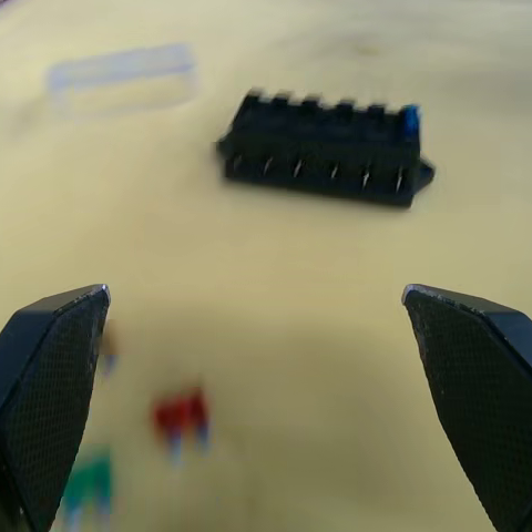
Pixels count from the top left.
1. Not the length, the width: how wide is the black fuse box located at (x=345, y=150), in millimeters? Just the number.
42
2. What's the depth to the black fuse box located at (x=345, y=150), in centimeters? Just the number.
19.6
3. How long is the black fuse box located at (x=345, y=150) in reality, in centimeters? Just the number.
9.0
